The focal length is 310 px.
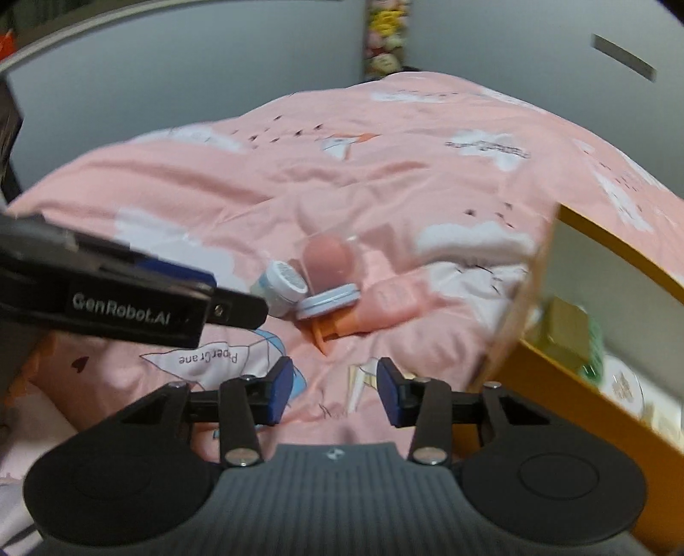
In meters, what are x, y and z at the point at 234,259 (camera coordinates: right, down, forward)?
(-0.100, -0.028, 0.300)

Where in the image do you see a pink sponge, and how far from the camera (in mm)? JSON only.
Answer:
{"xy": [326, 256], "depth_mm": 292}

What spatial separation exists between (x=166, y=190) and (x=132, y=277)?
10.90 inches

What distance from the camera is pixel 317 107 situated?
633 mm

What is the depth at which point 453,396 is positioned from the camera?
0.088 m

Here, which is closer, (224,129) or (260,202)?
(260,202)

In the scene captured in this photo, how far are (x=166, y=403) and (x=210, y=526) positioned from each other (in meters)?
0.044

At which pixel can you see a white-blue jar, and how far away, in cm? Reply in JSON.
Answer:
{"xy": [280, 288], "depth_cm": 26.6}

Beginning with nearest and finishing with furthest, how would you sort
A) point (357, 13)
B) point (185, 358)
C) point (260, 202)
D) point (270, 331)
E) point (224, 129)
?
point (185, 358) < point (270, 331) < point (260, 202) < point (224, 129) < point (357, 13)

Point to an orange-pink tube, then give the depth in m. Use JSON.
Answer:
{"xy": [364, 312], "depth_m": 0.288}

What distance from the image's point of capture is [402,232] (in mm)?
345

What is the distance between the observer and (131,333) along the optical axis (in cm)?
9.0

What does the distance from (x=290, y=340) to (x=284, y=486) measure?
0.719 ft

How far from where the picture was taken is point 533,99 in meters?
1.424

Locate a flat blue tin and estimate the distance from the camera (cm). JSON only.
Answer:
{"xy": [328, 301], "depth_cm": 27.3}

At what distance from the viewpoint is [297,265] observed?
0.318 metres

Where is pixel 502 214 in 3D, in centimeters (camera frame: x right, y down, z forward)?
(20.7, -9.3, 35.8)

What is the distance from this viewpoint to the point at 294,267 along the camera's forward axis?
0.315 m

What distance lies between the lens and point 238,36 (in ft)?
3.484

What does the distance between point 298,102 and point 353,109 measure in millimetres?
135

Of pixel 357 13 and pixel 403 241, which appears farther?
pixel 357 13
